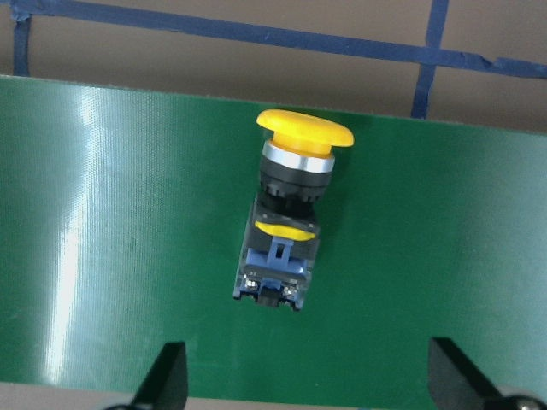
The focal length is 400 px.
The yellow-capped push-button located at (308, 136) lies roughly 9 cm from the fingertips.
